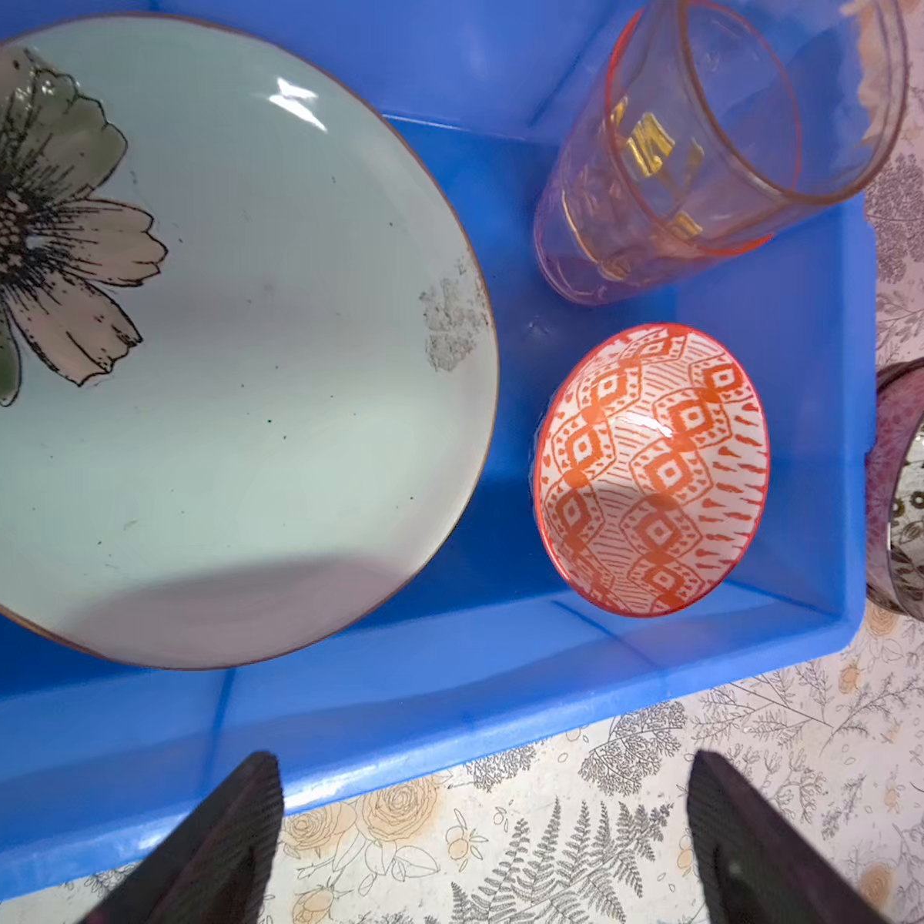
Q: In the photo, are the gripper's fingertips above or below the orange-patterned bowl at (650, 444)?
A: below
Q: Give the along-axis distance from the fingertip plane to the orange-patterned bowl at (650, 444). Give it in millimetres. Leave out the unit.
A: 187
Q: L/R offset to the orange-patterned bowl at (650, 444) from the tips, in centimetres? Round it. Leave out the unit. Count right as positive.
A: 9
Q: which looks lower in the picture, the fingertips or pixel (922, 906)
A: pixel (922, 906)
